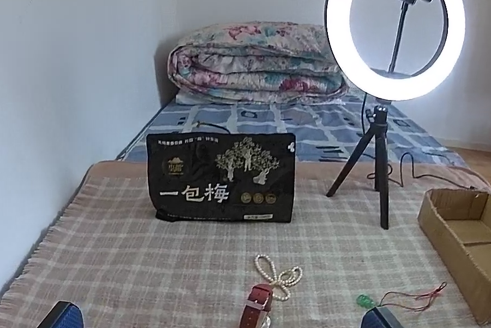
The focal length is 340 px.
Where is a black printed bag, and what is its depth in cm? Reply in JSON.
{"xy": [223, 178], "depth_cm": 53.5}
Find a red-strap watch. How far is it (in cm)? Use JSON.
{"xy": [257, 309], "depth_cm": 33.8}
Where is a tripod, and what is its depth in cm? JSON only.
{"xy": [381, 150], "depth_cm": 51.7}
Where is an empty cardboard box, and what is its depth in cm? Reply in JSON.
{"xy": [490, 249], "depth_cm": 43.4}
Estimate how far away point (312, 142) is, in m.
0.916
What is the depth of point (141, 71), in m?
1.049
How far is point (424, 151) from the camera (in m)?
0.858
